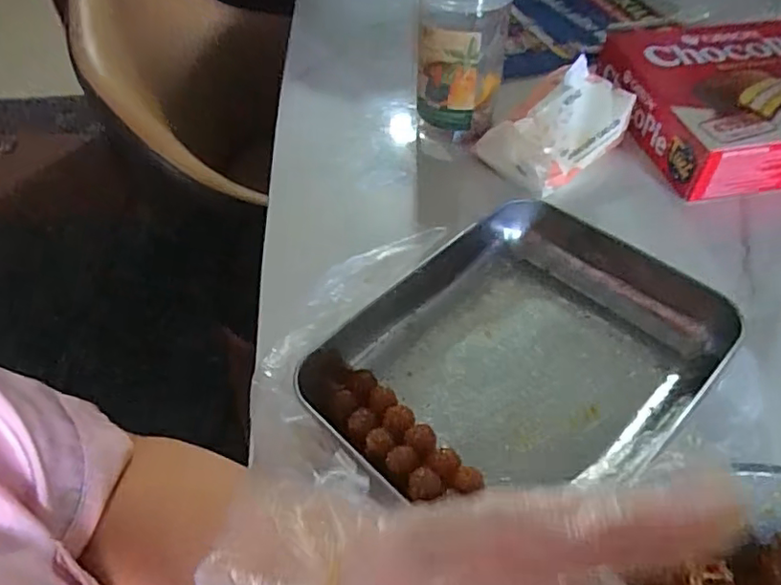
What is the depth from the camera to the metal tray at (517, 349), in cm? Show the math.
Edge pixels: (393, 498), (655, 256)
True span parallel to the image plane: about 25.1 cm
Span in pixels = sqrt((655 - 393)^2 + (498 - 256)^2) = 357 px
Focal length: about 600 px
Distance from the camera = focal length * true span / span in pixels = 600 * 25.1 / 357 = 42.2 cm
